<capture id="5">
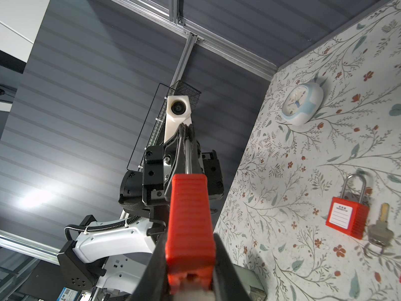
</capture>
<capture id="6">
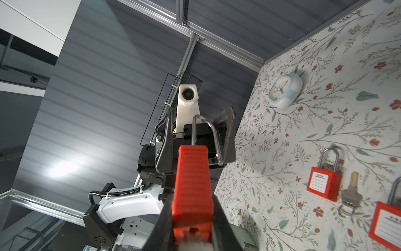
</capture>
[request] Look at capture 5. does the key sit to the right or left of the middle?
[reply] right
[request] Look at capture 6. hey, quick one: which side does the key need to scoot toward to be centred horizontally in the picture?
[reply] left
